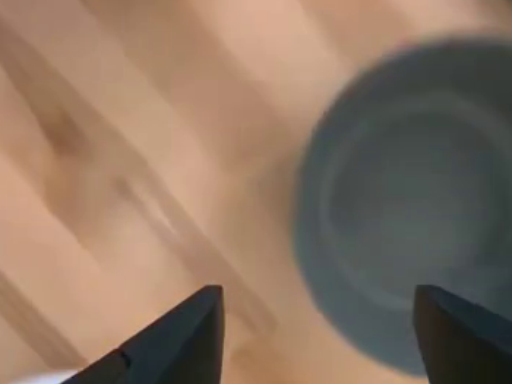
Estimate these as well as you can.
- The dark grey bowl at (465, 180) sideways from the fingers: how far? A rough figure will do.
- 9 cm to the right, more or less.
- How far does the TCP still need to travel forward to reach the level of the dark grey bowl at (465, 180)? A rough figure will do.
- About 16 cm.
